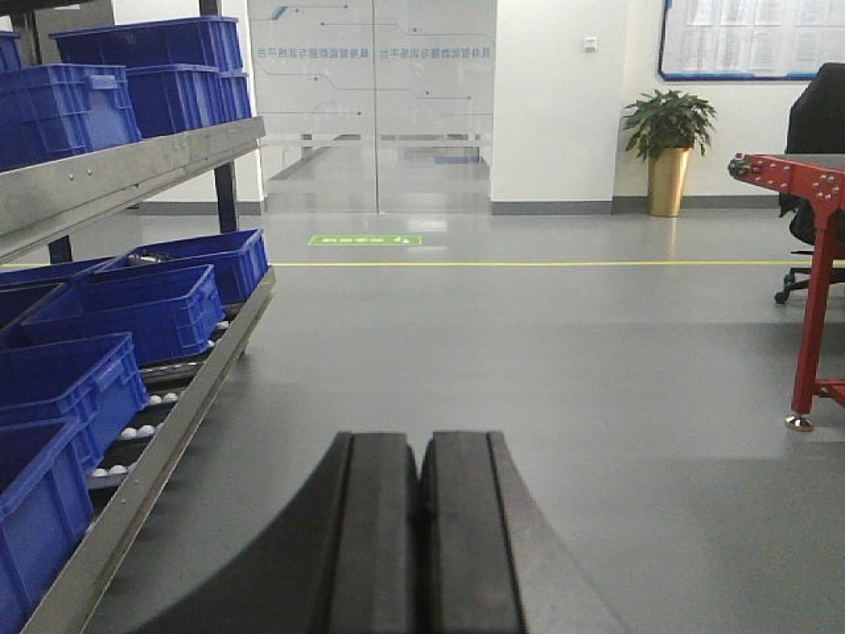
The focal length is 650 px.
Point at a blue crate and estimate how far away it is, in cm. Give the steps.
Location: (45, 502)
Endpoints: (46, 420), (46, 591)
Span in pixels = 591 - 420 = 171 px
Real span: about 24.7 cm
Distance = focal length * real span / span in pixels = 650 * 24.7 / 171 = 93.9 cm
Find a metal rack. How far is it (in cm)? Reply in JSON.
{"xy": [48, 198], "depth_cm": 89.1}
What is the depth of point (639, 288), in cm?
324.6
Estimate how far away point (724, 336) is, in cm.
264.2
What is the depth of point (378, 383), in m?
2.235
